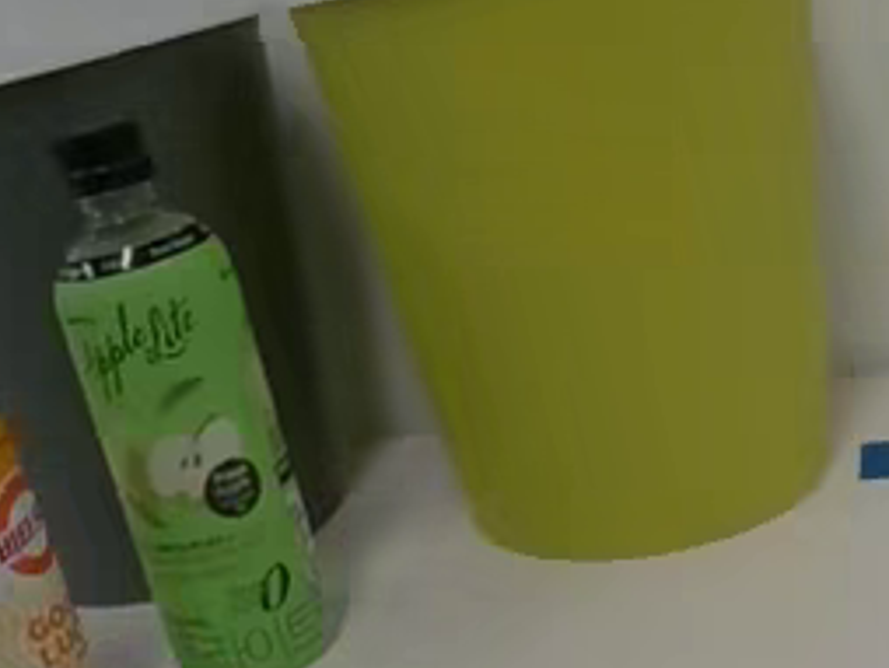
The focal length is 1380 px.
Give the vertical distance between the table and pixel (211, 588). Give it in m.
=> It's 0.043 metres up.
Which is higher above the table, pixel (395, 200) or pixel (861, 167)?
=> Pixel (395, 200) is higher.
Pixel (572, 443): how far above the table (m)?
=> It's 0.051 metres up.
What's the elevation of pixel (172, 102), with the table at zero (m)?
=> It's 0.203 metres up.
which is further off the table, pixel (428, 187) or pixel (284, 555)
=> Pixel (428, 187) is higher.
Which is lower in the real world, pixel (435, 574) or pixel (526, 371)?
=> Pixel (435, 574) is lower.
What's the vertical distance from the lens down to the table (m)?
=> The camera is at 0.240 metres.
